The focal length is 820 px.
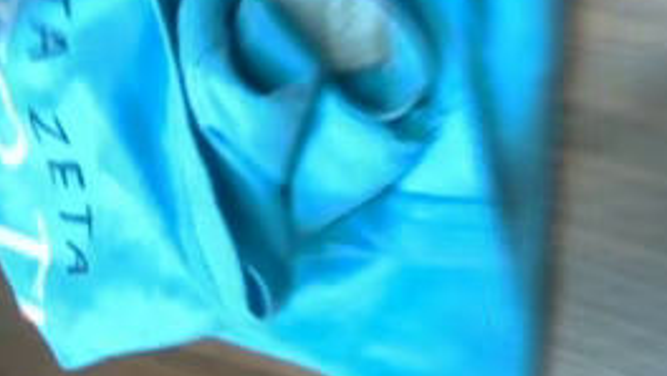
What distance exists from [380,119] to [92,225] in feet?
0.360

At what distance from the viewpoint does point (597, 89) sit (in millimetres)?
222

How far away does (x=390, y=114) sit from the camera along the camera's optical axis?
0.209 m

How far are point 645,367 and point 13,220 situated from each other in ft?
0.693

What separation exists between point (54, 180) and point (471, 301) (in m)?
0.138

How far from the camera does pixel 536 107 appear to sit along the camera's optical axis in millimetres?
215

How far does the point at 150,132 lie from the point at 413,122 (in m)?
0.082

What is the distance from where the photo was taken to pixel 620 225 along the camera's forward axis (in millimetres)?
229

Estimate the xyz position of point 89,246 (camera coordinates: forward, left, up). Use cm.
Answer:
(26.7, 7.9, -1.9)

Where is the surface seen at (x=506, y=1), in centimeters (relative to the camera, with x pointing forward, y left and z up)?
(20.7, -4.4, 4.8)

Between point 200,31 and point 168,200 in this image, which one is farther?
point 168,200

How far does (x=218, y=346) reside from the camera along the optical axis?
32.7 cm

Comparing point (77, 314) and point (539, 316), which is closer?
point (539, 316)

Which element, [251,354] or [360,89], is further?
[251,354]

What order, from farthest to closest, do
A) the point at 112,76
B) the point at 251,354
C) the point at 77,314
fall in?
the point at 251,354
the point at 77,314
the point at 112,76

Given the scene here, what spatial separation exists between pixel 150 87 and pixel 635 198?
0.462 feet

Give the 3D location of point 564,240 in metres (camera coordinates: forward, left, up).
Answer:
(0.239, -0.066, -0.015)

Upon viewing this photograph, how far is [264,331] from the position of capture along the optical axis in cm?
28.6

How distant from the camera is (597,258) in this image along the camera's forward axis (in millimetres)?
235

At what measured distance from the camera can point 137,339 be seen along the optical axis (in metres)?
0.266

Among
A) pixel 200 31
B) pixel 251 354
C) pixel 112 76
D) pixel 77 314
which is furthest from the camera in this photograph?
pixel 251 354

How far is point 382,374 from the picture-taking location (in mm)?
262

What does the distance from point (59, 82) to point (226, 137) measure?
6.8 centimetres
